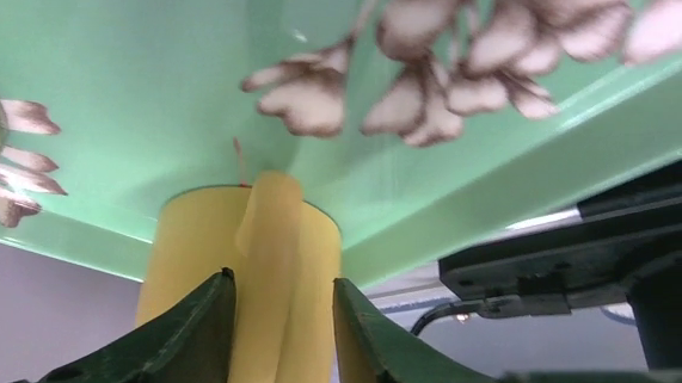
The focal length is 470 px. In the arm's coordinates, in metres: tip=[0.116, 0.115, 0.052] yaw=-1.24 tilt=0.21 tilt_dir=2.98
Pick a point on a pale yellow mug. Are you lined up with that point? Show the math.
Pale yellow mug: pixel (264, 298)
Spot straight below the gripper: (282, 279)
Offset right in the picture ≈ -0.005 m
Offset up in the picture ≈ -0.002 m
Picture right, in the arm's axes = (cos(yaw), sin(yaw)) = (cos(-1.24), sin(-1.24)) = (0.325, -0.946)
Picture up, in the arm's axes = (-sin(yaw), cos(yaw)) = (0.946, 0.325)
Move = offset right × picture right + offset up × picture up = -0.005 × (0.325, -0.946) + (-0.002) × (0.946, 0.325) = (-0.004, 0.004) m
Target = tip + move = (0.116, 0.115) + (-0.004, 0.004) = (0.112, 0.119) m
Length of the move = √((-0.004)² + 0.004²) = 0.006 m
Lined up (within 0.02 m)? 0.006 < 0.02, so yes
